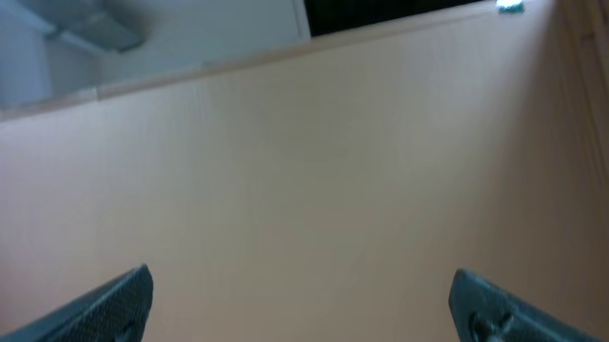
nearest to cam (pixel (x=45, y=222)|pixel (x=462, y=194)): pixel (x=462, y=194)
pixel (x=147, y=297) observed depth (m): 0.095
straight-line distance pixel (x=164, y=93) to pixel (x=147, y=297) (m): 0.701
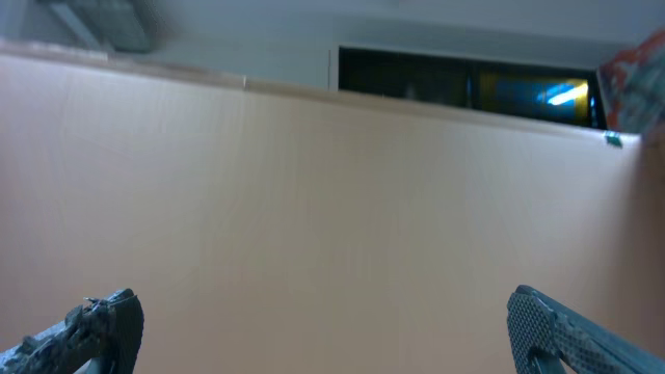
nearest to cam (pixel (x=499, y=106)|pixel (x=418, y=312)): pixel (x=418, y=312)
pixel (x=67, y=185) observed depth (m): 0.496
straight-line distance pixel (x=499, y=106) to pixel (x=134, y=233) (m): 1.299
